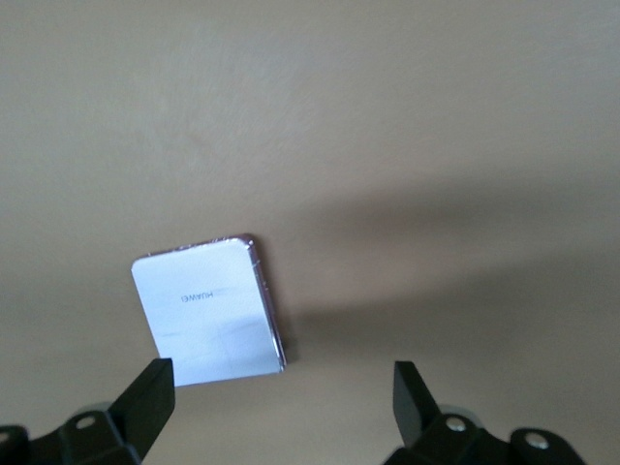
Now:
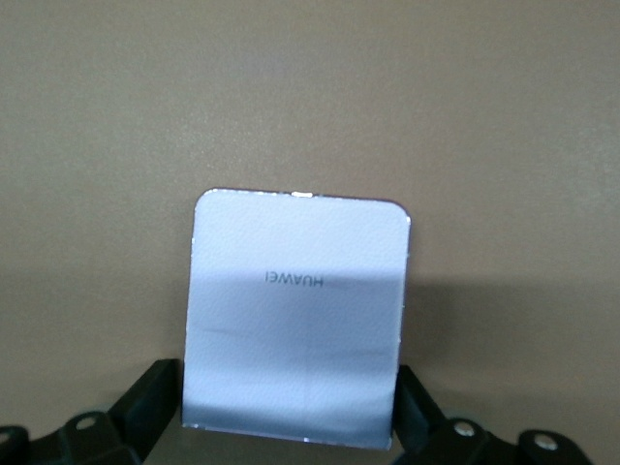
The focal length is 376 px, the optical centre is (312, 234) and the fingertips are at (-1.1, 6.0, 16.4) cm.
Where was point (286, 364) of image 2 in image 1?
[210, 342]
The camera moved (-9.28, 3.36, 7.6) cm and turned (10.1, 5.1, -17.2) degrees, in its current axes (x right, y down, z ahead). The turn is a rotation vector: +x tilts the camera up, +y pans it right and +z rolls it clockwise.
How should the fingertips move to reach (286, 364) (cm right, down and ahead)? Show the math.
Match in image 1: (210, 342)
Lens distortion: small
Without the rotation = (210, 342) rotated by (-10.1, -5.1, 17.2) degrees = (125, 377)
Parallax in x = 125 - 286 = -161 px
Pixels from centre = 125 - 312 = -187 px
Depth = (focal length · move right - pixels from centre · move ahead) / parallax = (376 · (-9.28) - (-187) · 7.6) / (-161) = (-3489.28 - (-1421.2)) / (-161) = -2068.08 / (-161) = 12.8 cm
Right of the camera = (x - centre x) · depth / focal length = (286 - 312) · 12.8 / 376 = -0.9 cm
Down from the camera = (y - centre y) · depth / focal length = (364 - 234) · 12.8 / 376 = 4.4 cm
Offset = (right, down, depth) - fingertips = (-0.9, 4.4, 12.8) - (-1.1, 6.0, 16.4) = (0.2, -1.6, -3.6) cm
Between the fingers? no
